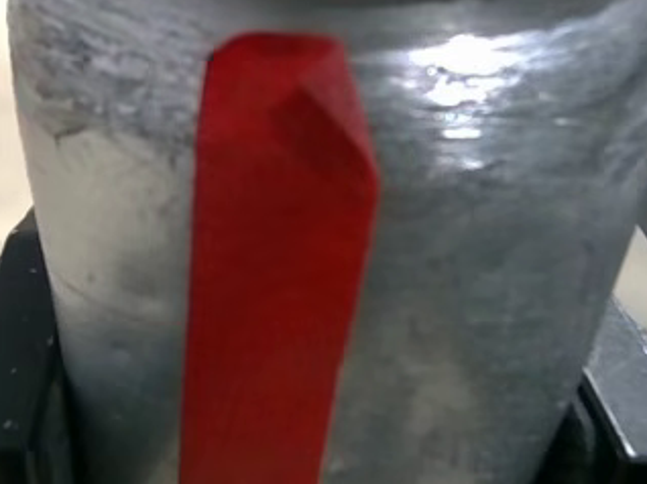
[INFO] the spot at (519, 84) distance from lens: 5.6 cm
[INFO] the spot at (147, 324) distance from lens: 5.5 cm
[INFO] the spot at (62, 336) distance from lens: 6.2 cm
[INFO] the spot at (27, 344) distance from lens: 6.3 cm
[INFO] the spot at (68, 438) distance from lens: 6.5 cm
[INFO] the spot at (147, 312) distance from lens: 5.5 cm
